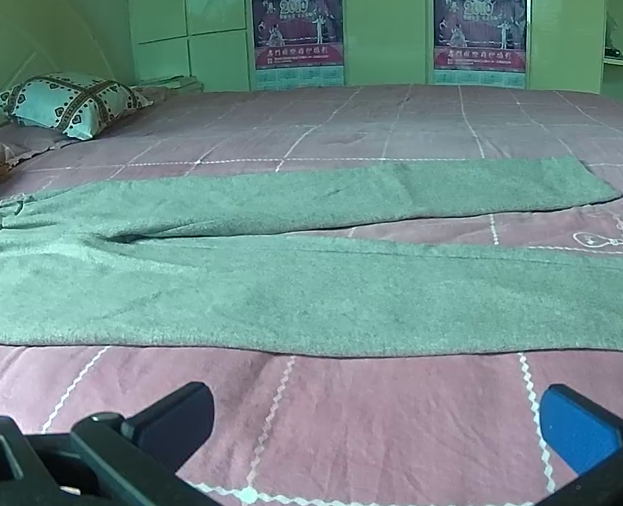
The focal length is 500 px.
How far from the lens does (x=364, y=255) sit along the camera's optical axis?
43.9 cm

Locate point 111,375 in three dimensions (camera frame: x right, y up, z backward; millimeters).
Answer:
(-136, -80, -314)

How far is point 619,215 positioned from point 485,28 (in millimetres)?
1574

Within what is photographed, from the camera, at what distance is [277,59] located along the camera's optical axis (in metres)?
1.978

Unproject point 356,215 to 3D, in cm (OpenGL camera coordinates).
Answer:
(4.7, 4.0, -53.5)

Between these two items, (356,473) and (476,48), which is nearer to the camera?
(356,473)

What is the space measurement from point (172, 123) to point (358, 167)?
2.077 ft

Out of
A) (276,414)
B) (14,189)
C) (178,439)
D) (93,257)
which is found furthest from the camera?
(14,189)

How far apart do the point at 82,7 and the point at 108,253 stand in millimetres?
1634

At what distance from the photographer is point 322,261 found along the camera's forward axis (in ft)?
1.433

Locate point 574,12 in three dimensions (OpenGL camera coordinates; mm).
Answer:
(1010, 983, -1649)

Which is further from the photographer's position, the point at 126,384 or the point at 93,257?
the point at 93,257

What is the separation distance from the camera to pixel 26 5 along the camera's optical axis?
1.329 m

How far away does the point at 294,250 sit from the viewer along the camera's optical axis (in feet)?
1.522

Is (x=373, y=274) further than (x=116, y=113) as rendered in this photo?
No

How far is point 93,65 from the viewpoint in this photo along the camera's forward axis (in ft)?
5.751

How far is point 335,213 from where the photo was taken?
554mm

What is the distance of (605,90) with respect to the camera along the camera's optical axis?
6.152 feet

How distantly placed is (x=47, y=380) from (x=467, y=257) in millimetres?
345

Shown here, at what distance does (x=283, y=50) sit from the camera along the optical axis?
195.7 cm

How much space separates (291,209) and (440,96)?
802 millimetres

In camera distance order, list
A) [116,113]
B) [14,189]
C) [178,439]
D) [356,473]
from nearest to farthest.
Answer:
[178,439] < [356,473] < [14,189] < [116,113]

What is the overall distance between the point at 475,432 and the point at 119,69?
2.144 metres
